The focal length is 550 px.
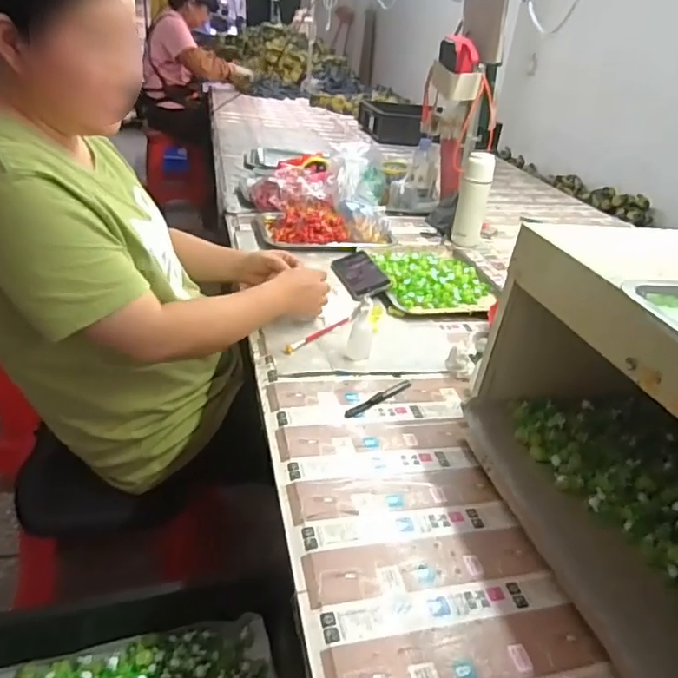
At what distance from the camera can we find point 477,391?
31.01 inches

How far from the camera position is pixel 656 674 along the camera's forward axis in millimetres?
472

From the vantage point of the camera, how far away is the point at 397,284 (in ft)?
3.474

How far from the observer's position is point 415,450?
2.306ft

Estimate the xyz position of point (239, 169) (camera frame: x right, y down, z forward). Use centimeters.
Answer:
(-29.6, -51.0, 166.2)

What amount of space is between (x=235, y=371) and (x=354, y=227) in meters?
0.458

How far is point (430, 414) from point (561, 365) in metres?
0.200

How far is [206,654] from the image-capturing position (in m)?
0.679

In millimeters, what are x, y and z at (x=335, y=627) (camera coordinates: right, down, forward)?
(-2, 254, 491)

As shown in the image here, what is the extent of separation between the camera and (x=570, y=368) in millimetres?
770

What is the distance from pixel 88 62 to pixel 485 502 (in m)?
0.730

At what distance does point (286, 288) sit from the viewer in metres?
0.892

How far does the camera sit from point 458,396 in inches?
31.94

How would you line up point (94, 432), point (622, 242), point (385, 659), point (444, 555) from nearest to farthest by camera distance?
1. point (385, 659)
2. point (444, 555)
3. point (622, 242)
4. point (94, 432)

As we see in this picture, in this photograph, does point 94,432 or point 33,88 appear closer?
point 33,88

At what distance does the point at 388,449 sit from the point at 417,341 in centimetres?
27.8

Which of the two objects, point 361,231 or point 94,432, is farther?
point 361,231

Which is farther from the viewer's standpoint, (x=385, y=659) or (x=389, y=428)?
(x=389, y=428)

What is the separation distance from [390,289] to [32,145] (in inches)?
24.01

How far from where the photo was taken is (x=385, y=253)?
3.894ft

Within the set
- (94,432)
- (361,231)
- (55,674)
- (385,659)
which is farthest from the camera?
(361,231)

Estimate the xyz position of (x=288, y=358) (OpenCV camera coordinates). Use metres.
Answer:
(-0.074, 0.030, 0.834)

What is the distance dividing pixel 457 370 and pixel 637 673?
1.486 feet
